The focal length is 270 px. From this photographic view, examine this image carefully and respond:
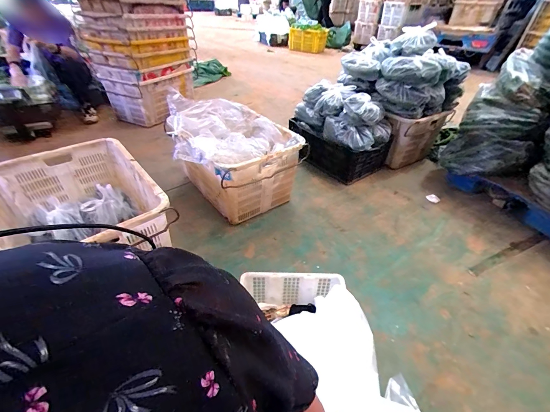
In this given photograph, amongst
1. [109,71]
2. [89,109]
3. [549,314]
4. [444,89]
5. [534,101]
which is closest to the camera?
[549,314]

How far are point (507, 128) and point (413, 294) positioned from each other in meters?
1.002

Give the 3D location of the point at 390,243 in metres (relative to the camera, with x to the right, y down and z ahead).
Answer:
(0.537, 0.174, 1.274)

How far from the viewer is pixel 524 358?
3.156ft

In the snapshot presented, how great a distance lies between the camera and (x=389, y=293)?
1065mm

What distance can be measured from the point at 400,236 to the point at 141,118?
194.6 cm

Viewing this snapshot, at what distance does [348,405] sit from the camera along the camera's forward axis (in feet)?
2.215

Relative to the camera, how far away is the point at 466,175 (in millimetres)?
1567

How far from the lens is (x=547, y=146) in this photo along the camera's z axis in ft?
4.098

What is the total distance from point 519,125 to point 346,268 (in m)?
1.153

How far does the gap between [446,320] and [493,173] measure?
914 mm

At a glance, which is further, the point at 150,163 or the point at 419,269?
the point at 150,163

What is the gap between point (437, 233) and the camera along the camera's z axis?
1.379 m

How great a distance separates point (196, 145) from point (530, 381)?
4.841 ft

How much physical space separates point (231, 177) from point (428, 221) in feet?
3.433

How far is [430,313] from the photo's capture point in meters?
1.035

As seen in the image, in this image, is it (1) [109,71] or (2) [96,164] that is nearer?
(2) [96,164]

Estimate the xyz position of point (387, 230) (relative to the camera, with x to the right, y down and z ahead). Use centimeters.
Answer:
(55.7, 12.2, 135.5)

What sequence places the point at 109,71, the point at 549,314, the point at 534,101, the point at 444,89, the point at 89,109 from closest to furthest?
the point at 549,314
the point at 534,101
the point at 444,89
the point at 109,71
the point at 89,109

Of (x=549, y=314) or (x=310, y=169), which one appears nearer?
(x=549, y=314)

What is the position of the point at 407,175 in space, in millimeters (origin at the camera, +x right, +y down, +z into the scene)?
(876, -201, 1807)

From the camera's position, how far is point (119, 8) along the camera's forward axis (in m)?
1.481

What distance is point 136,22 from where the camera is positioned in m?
1.584
